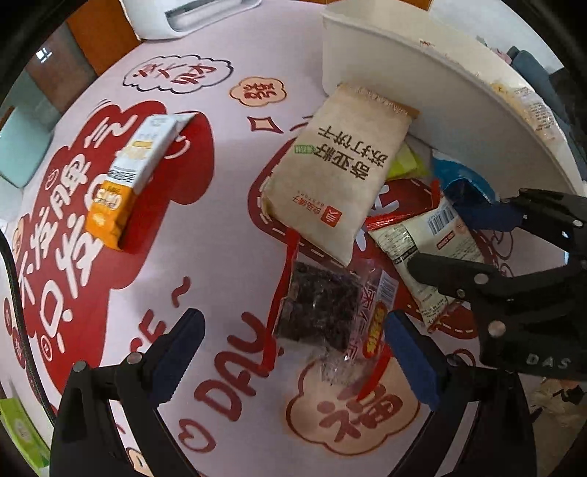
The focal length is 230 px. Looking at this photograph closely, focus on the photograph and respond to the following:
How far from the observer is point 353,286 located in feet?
0.385

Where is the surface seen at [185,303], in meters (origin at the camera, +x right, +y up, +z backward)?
(-0.066, -0.034, -0.126)

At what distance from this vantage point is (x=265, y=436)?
105mm

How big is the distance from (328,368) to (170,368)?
0.083 meters

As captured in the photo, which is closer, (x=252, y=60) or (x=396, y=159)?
(x=396, y=159)

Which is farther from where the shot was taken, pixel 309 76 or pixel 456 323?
pixel 309 76

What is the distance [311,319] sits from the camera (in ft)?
0.343

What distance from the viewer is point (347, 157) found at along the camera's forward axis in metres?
0.120

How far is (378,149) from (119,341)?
0.217 meters

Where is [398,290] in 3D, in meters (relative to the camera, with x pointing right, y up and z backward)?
(0.067, -0.026, -0.129)

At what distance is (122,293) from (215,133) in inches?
5.60

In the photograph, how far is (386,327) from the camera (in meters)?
0.104

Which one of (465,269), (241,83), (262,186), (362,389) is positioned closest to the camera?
(465,269)

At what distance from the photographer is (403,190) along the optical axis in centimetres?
14.7

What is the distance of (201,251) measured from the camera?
5.29 inches

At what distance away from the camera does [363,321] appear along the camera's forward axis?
11.3 cm

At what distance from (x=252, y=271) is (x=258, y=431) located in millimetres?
105

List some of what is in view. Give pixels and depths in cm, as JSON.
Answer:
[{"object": "dark snack", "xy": [319, 308], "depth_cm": 10.7}]
